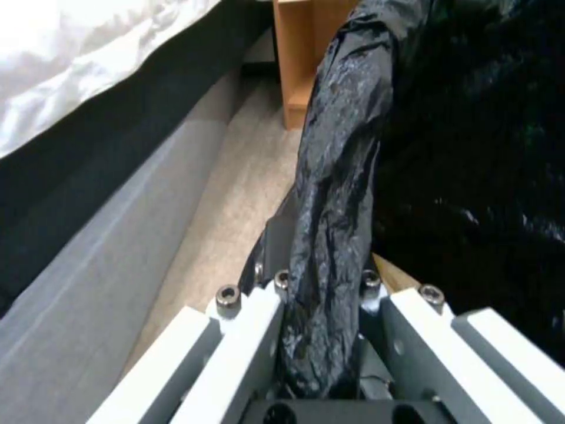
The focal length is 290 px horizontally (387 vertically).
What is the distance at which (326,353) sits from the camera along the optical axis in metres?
0.086

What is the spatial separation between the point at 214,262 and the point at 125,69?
1.051ft

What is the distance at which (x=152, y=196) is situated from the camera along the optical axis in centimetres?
53.0

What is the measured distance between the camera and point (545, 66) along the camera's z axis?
0.501 ft

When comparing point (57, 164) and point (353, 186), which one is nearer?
point (353, 186)

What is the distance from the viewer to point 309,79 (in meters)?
0.974

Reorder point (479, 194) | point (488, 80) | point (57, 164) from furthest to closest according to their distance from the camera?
1. point (57, 164)
2. point (479, 194)
3. point (488, 80)

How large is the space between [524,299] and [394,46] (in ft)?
0.612

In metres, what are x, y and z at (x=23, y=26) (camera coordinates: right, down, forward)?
(-0.250, -0.134, 0.273)

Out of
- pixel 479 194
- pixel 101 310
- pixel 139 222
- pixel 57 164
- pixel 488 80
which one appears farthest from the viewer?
pixel 139 222

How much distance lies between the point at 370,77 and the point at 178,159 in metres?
0.576

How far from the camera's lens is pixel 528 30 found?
146 millimetres

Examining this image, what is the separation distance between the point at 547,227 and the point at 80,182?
1.681 ft

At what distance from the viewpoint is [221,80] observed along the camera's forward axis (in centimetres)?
89.7

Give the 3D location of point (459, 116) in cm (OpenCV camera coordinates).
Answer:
(11.1, -4.5, 17.8)

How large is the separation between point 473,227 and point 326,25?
0.943m

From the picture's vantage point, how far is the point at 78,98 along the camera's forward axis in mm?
353

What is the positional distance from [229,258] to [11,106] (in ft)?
1.306

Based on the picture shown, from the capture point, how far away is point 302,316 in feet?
0.292

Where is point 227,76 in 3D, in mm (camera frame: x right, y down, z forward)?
(-184, -344, 968)

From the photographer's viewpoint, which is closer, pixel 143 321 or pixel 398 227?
pixel 398 227

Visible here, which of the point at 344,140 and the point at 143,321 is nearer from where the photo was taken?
the point at 344,140

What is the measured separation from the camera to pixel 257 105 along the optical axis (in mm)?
1058
